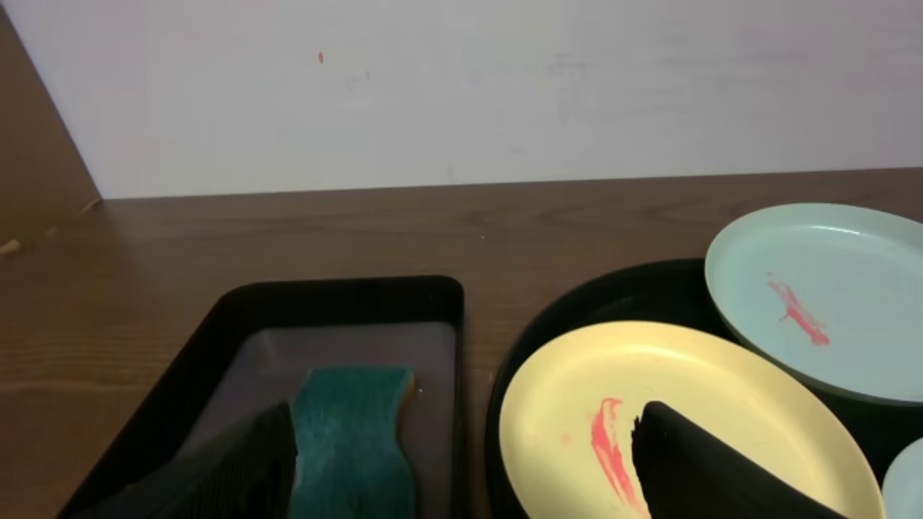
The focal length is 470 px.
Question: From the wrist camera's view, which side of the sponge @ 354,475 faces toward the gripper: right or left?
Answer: Right

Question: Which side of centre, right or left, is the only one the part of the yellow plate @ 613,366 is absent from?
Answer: Left

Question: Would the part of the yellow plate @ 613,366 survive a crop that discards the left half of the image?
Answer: Yes

